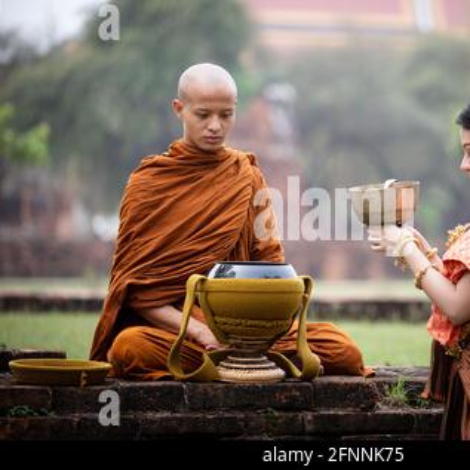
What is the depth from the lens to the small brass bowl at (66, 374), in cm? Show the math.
Opposite edges: (10, 372), (109, 372)
Actual size across the line of sight ≈ 37.9 cm
Size in the image = 109 − 10 = 99 px
Focal length ≈ 2210 px
Distance = focal length × actual size / size in the image = 2210 × 37.9 / 99 = 846.1 cm
